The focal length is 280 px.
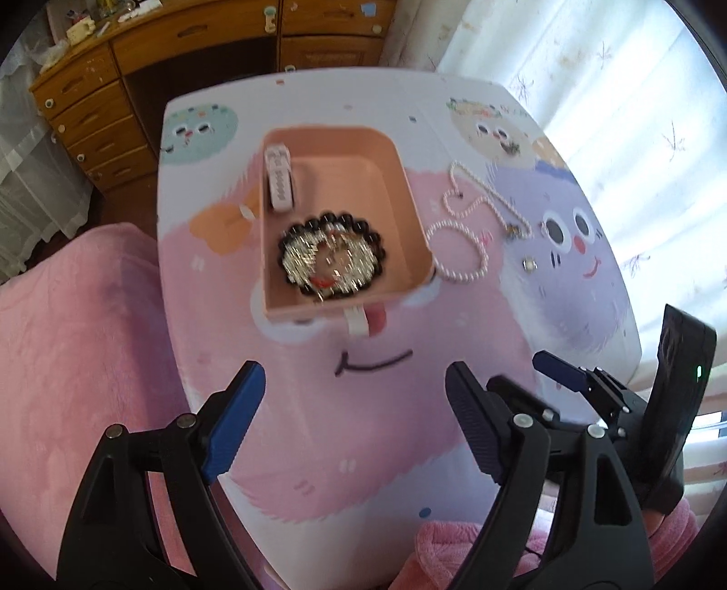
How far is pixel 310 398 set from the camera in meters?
0.216

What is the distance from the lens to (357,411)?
22.0cm

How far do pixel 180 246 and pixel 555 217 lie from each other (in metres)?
0.497

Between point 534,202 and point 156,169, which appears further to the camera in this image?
point 156,169

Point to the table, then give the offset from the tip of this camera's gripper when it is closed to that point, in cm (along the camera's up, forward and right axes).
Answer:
(363, 454), offset (-11.2, 7.9, 0.6)

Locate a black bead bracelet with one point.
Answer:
(381, 245)

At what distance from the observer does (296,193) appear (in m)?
0.266

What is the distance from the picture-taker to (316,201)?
0.267 metres

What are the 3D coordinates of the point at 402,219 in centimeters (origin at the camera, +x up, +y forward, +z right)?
(6.2, 25.9, 4.3)

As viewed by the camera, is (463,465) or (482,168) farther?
(482,168)

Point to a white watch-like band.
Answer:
[279, 181]

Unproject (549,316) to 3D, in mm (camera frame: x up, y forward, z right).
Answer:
(-39, 287, 240)

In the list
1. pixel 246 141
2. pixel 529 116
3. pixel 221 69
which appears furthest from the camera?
pixel 221 69

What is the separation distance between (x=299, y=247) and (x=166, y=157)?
0.223 meters

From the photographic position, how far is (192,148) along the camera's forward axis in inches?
10.39

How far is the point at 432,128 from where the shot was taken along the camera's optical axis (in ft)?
1.121

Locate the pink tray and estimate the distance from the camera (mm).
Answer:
(336, 181), 279 mm

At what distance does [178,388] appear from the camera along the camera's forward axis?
429 millimetres

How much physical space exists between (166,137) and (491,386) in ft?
1.429

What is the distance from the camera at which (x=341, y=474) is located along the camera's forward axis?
200 mm

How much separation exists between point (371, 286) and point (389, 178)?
0.380ft
